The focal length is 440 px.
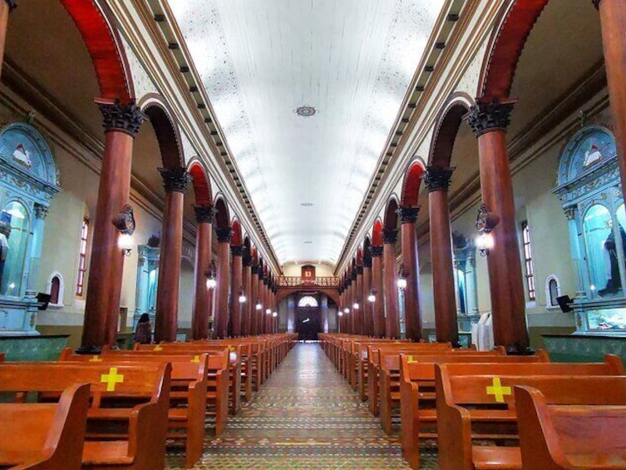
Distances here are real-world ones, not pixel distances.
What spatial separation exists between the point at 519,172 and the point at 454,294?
194 inches

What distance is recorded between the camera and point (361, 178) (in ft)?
61.4

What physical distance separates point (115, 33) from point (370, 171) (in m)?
12.1

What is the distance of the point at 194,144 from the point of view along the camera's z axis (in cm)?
1112

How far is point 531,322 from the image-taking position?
11.4 m

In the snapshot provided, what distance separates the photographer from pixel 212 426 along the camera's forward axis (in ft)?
17.5

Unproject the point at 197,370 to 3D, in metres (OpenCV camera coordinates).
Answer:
(-1.17, 1.37, 4.43)

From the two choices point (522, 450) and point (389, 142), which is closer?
point (522, 450)

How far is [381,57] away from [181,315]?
52.6ft

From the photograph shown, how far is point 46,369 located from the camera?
329 centimetres

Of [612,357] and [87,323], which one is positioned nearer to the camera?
[612,357]

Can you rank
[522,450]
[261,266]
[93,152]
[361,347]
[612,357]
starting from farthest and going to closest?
[261,266]
[93,152]
[361,347]
[612,357]
[522,450]

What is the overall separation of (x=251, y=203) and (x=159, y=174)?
19.2 ft

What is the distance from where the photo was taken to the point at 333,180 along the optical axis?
1976 centimetres

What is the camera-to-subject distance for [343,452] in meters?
4.27

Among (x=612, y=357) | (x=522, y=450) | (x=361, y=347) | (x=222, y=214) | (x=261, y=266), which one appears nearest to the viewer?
(x=522, y=450)

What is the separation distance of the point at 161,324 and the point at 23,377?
5929 millimetres

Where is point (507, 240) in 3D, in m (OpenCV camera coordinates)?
(2.81, 0.08, 6.40)

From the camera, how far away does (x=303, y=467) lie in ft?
12.4

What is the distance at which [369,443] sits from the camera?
455cm

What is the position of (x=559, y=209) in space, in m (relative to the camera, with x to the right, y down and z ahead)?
(5.71, -0.60, 10.27)

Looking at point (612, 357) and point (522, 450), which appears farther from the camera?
point (612, 357)

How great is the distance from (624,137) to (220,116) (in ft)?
35.7
